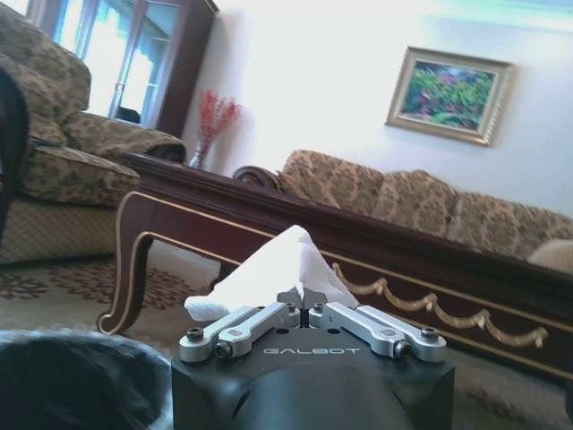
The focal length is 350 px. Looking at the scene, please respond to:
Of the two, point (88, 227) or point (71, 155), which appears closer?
point (71, 155)

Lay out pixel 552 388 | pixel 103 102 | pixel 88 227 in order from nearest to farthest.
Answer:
pixel 88 227 < pixel 552 388 < pixel 103 102

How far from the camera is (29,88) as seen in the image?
4.895 ft

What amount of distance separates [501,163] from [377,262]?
2.40 meters

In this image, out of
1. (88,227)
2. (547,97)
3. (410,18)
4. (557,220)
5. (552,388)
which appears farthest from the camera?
(410,18)

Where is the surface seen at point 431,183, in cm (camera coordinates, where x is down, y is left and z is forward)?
(-24.7, -107.5, 252.4)

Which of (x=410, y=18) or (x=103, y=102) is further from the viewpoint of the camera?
(x=103, y=102)

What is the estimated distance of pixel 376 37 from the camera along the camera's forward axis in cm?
290.9

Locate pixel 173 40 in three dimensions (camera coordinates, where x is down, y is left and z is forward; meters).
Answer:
(-1.478, 0.911, 2.914)

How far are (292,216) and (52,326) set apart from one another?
0.70 metres

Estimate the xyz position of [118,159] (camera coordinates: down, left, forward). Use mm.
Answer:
(-269, 753, 1609)

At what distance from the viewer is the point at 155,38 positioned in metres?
3.02

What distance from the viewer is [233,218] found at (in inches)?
34.59

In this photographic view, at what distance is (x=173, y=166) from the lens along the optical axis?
88.6cm

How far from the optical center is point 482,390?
4.459 ft

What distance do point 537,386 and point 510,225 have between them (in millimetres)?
1071

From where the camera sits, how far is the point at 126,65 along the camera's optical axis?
3.02m

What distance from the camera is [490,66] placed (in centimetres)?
266.5

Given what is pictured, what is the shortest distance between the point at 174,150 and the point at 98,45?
2194mm

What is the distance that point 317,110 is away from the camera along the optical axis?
301.1 cm

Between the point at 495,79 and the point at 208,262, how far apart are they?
8.295 ft

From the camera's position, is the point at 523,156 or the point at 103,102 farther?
the point at 103,102

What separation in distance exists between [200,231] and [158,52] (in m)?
2.70
